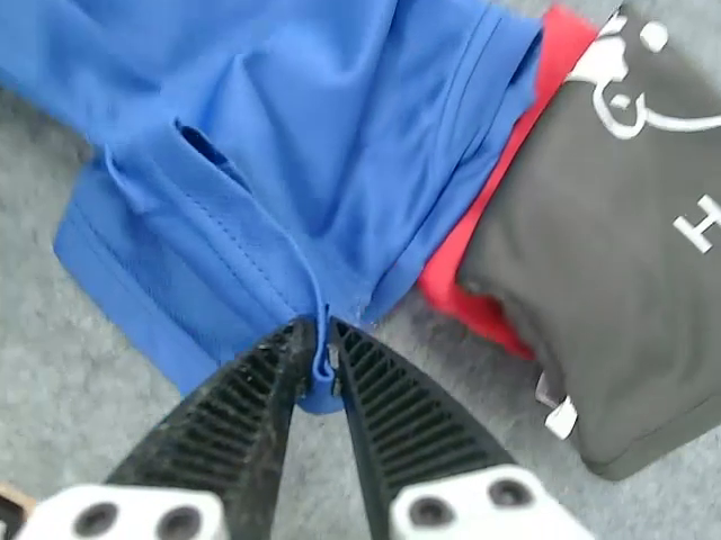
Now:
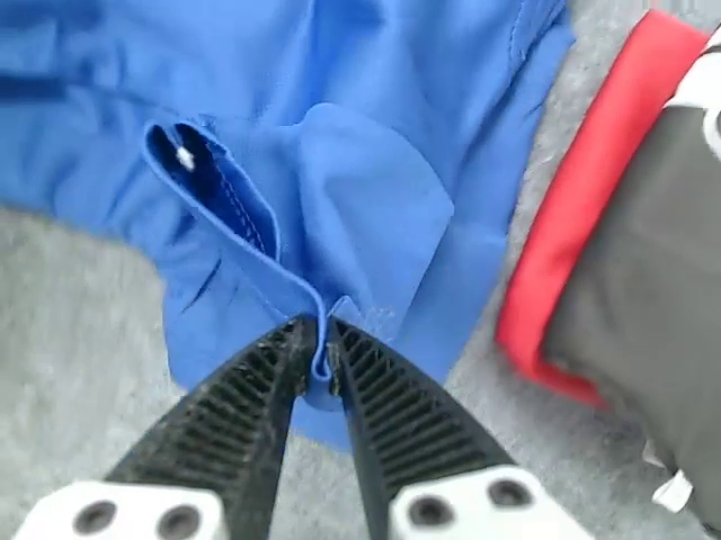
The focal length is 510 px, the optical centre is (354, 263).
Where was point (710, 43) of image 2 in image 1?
[602, 31]
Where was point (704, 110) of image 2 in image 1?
[595, 84]
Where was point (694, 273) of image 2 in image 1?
[584, 217]
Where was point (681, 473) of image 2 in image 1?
[568, 399]
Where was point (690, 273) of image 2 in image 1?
[581, 216]
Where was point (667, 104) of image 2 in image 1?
[565, 80]
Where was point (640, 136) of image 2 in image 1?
[542, 108]
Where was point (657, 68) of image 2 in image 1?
[557, 52]
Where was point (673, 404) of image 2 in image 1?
[565, 327]
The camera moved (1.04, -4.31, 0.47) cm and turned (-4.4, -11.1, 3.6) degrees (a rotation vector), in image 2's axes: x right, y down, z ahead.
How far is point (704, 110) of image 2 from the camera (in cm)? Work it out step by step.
Match in image 1: (595, 84)
Lens distortion: small
Corrected for the turn = (595, 84) rotated by (4.4, 11.1, -3.6) degrees = (726, -8)
Shift in y = -8 - 110 = -118 px
Pixels from centre = -8 - 263 = -271 px
Depth = (focal length * move down - pixels from centre * move ahead) / shift = (510 * (-4.31) - (-271) * 0.47) / (-118) = (-2198.1 - (-127.37)) / (-118) = -2070.73 / (-118) = 17.5 cm
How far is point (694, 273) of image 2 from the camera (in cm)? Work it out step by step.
Match in image 1: (584, 217)
Lens distortion: small
Corrected for the turn = (584, 217) rotated by (4.4, 11.1, -3.6) degrees = (715, 150)
Shift in y = 150 - 273 = -123 px
Pixels from centre = 150 - 263 = -113 px
Depth = (focal length * move down - pixels from centre * move ahead) / shift = (510 * (-4.31) - (-113) * 0.47) / (-123) = (-2198.1 - (-53.11)) / (-123) = -2144.99 / (-123) = 17.4 cm
